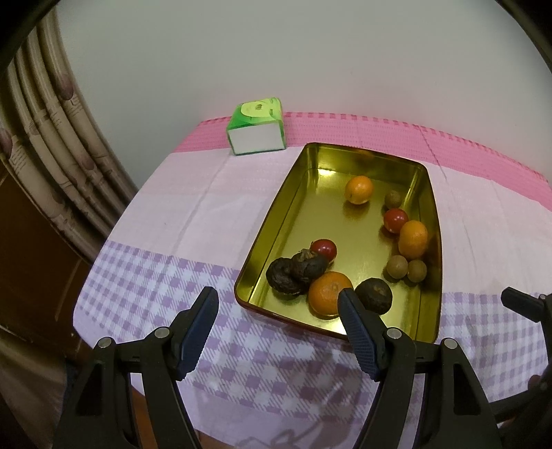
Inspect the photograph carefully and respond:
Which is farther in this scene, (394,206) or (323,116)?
(323,116)

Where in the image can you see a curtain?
(52, 138)

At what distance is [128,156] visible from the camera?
699 millimetres

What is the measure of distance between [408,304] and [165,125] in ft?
2.45

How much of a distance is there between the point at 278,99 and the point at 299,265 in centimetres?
37.2

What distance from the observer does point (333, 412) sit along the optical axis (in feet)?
0.44

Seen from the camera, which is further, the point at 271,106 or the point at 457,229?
the point at 271,106

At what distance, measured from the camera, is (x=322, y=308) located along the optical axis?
0.563 ft

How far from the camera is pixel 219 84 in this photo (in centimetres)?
42.1

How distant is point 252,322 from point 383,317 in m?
0.13

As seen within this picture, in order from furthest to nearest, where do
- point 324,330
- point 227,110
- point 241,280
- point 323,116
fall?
point 227,110
point 323,116
point 241,280
point 324,330

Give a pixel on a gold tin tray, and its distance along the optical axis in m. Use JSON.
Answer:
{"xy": [276, 221], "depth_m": 0.235}

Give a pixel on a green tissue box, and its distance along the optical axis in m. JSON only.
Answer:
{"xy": [257, 126], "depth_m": 0.324}

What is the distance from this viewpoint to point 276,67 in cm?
36.6

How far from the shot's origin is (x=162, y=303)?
0.22 metres

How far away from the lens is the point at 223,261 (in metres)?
0.24

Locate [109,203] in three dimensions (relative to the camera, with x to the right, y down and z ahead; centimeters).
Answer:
(-76.6, -13.8, 74.0)

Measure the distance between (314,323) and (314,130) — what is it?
0.36 meters

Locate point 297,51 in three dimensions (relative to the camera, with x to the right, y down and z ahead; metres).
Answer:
(0.044, -0.387, 0.325)

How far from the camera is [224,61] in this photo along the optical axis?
0.37 metres
